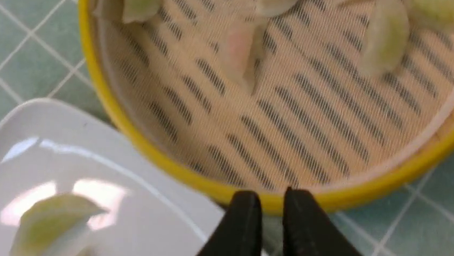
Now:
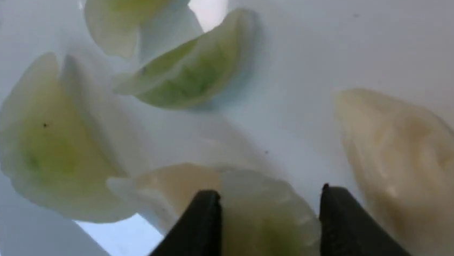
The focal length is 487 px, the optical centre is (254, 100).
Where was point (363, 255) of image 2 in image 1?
on the gripper
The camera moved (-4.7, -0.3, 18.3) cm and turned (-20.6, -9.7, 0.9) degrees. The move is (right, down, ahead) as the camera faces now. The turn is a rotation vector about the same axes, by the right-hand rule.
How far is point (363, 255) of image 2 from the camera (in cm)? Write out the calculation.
Same point in image 1: it moves with the camera, so can't triangulate
Depth ≈ 8.4 cm
